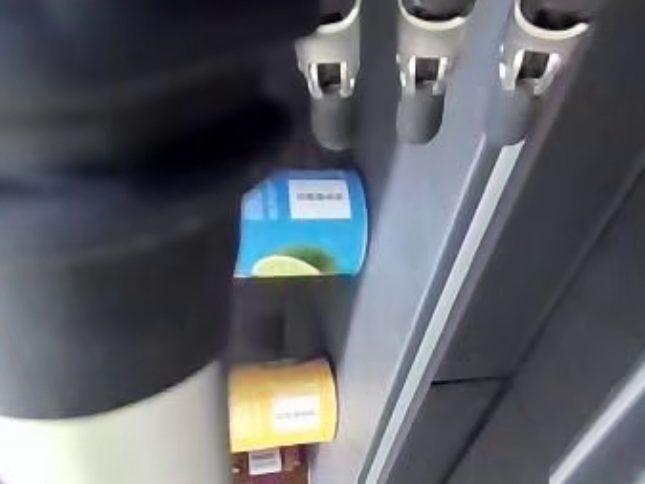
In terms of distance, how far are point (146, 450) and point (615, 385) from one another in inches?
25.54

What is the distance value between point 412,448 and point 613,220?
47.8cm

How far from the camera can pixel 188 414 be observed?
7.5 cm

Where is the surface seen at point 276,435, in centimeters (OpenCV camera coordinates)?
(-3.3, 13.8, 41.1)

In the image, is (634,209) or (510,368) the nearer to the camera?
(634,209)

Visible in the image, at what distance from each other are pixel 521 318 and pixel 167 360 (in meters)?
0.690

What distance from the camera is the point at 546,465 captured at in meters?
0.733

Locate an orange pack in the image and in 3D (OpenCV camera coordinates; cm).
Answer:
(282, 402), at (-2.9, 11.4, 40.7)

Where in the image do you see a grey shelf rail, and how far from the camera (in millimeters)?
(410, 354), 308 millimeters

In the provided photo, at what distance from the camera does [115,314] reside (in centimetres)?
6.3

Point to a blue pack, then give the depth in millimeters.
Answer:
[305, 222], 344 millimeters

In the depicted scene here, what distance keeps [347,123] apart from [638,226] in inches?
20.43

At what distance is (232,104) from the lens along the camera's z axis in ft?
0.203

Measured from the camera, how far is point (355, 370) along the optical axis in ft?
1.246

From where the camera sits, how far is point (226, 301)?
0.073 meters

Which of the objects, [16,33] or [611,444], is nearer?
[16,33]

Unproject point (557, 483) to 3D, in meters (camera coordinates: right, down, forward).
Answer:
(0.295, 0.303, 0.713)

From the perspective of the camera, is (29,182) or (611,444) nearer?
(29,182)

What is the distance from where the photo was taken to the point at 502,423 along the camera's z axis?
0.821 metres

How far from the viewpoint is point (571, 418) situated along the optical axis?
683 millimetres
